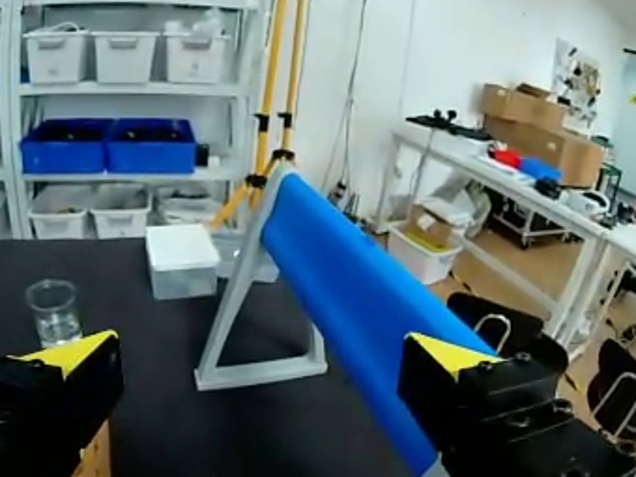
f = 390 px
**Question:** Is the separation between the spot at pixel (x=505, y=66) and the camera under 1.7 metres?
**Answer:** No

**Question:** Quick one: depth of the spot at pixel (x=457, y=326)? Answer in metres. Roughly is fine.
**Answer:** Approximately 0.2 metres

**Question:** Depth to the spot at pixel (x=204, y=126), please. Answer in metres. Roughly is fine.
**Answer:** Approximately 2.2 metres

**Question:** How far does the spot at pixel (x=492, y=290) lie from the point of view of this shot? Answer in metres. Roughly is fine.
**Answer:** Approximately 2.3 metres

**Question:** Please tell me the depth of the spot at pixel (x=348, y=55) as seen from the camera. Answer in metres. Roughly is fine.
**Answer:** Approximately 2.4 metres

